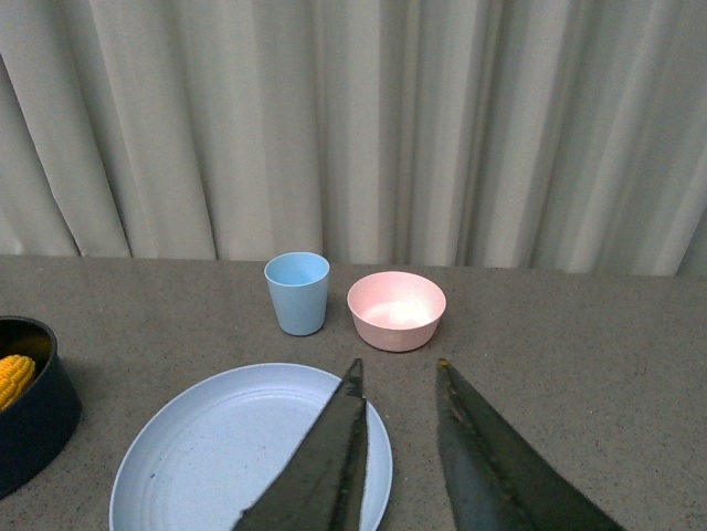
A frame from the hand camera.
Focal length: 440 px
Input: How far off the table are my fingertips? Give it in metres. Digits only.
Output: 0.283
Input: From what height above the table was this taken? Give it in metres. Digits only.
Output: 0.353
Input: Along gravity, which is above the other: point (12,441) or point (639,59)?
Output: point (639,59)
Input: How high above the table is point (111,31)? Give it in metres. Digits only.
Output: 0.334
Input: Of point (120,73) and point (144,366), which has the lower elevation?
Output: point (144,366)
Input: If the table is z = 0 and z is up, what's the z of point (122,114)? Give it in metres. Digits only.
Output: 0.236
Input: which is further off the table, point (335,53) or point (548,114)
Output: point (335,53)
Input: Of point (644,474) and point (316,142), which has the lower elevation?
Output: point (644,474)
